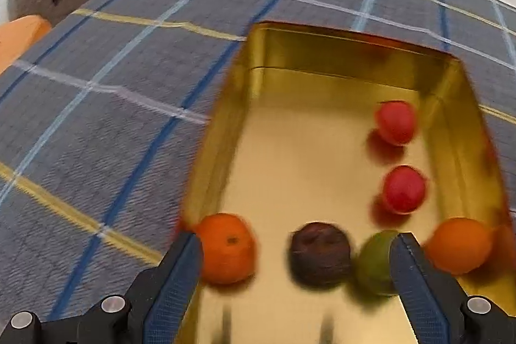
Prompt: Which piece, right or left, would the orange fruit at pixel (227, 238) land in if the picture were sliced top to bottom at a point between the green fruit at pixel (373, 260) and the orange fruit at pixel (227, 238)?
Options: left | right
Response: left

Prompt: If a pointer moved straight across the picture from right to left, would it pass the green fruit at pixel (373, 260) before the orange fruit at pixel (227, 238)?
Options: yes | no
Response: yes

